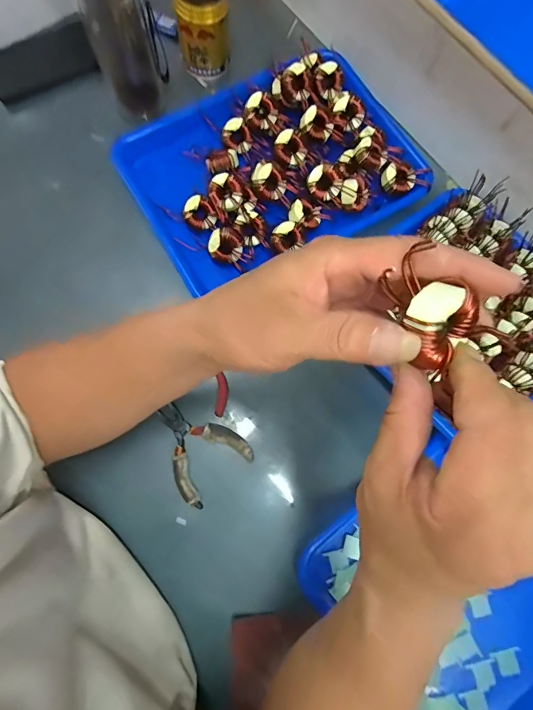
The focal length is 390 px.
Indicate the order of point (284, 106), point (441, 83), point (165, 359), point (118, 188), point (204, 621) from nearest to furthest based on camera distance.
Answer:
point (165, 359) < point (204, 621) < point (441, 83) < point (284, 106) < point (118, 188)

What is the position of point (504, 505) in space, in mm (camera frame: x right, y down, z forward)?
(88, 56, 144)

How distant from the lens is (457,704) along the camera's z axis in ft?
1.198

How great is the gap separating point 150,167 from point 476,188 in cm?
39.7

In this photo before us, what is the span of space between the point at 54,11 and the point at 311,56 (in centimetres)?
36.2

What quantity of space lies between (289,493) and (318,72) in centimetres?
51.4

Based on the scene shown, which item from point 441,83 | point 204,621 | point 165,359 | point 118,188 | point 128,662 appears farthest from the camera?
point 118,188

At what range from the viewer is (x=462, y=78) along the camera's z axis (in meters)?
0.425

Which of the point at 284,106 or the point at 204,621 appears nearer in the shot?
the point at 204,621

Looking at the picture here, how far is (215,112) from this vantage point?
0.504 meters

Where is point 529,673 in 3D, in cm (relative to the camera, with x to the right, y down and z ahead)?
(25.1, 30.4, 36.9)

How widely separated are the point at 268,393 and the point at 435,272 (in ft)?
1.031

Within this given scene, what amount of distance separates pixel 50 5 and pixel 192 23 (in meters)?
0.224

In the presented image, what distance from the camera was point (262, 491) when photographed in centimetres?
44.3

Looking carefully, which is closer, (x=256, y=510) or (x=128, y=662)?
(x=128, y=662)

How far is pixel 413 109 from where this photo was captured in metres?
0.494

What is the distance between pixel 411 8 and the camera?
1.379ft

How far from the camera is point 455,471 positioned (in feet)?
0.495

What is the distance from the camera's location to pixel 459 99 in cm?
44.1

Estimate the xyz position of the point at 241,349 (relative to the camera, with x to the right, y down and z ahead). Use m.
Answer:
(-0.013, -0.003, 0.204)

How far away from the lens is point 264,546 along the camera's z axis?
1.385 feet

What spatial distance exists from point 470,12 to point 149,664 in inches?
34.83

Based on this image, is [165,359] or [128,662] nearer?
[165,359]
